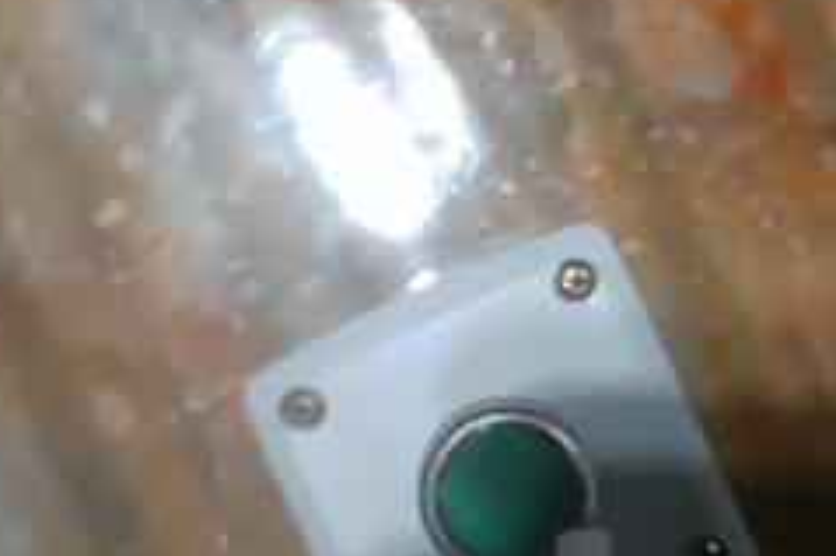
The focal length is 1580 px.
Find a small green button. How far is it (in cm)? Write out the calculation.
Pixel: (512, 498)
Opposite edges: (453, 548), (560, 441)
Size in the image = sqrt((560 - 453)**2 + (548 - 441)**2) = 151 px
Real size ~ 2.5 cm
Distance from the camera = focal length * real size / size in the image = 1580 * 2.5 / 151 = 26.2 cm
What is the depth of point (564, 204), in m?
0.348
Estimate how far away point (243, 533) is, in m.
0.341
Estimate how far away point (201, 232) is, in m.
0.343
